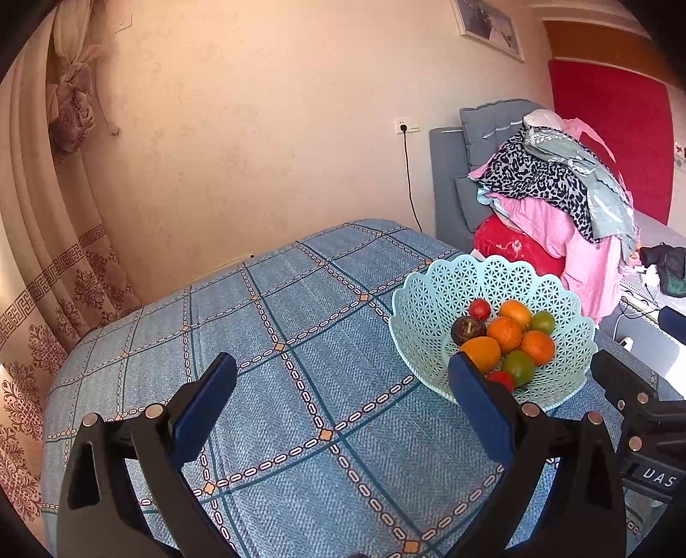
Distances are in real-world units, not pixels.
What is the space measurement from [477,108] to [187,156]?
1536 millimetres

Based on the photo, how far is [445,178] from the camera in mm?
1382

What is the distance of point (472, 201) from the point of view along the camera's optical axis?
1.31 m

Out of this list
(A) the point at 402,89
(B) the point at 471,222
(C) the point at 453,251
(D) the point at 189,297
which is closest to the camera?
(C) the point at 453,251

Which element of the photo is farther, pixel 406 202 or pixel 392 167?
pixel 406 202

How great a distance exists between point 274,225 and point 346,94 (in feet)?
2.40

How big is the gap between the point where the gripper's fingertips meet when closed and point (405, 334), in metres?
0.13

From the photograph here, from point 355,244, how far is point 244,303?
8.99 inches

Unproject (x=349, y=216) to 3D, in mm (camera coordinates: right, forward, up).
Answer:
(51, 1329, 333)

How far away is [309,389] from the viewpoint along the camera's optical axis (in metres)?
0.26

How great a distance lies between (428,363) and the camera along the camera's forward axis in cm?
23.5

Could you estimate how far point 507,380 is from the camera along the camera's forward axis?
176 millimetres

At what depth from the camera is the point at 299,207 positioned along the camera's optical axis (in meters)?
1.18

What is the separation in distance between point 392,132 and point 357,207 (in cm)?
46.0

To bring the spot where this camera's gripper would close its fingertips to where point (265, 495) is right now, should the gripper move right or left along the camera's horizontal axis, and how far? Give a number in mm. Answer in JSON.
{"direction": "left", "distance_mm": 63}

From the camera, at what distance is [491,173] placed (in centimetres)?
119.5

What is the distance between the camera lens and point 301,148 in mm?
1067

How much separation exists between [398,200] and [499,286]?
123.6 centimetres

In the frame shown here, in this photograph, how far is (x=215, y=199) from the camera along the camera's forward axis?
3.248ft

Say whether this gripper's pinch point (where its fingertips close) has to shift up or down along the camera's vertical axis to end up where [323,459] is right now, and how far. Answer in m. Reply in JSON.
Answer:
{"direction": "down", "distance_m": 0.118}

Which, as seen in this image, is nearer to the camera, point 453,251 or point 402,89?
point 453,251

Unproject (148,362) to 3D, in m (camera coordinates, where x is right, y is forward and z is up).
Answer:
(-0.281, 0.302, -0.119)

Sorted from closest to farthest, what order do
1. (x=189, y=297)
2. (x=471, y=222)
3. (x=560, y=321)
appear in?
(x=560, y=321)
(x=189, y=297)
(x=471, y=222)

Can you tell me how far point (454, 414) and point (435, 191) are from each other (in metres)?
1.53

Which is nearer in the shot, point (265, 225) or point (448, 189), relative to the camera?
point (265, 225)

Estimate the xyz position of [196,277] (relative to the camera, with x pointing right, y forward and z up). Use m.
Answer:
(-0.652, 1.080, 0.020)

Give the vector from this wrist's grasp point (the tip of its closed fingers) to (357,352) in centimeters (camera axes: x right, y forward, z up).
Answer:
(2.0, 15.4, -4.3)
